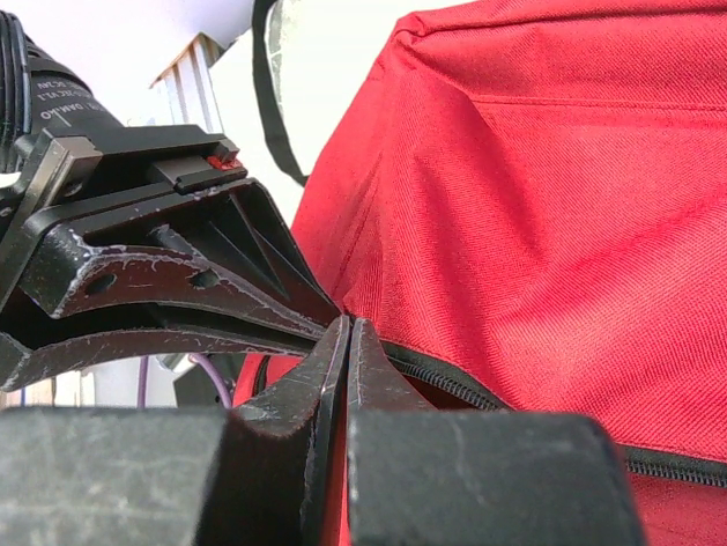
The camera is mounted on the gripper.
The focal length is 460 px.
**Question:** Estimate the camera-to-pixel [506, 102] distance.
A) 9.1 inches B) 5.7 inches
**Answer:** A)

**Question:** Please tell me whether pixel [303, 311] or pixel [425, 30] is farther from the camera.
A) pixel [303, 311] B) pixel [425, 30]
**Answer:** B)

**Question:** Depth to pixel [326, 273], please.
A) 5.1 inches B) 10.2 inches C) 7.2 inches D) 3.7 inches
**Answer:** B)

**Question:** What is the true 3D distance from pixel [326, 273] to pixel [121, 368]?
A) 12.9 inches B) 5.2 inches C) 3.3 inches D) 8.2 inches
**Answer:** A)

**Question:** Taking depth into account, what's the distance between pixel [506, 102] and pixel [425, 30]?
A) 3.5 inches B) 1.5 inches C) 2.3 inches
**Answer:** C)

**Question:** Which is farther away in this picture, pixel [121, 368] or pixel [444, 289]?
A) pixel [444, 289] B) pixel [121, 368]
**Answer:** B)

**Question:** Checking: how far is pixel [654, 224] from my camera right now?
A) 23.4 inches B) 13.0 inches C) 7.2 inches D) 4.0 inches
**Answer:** C)

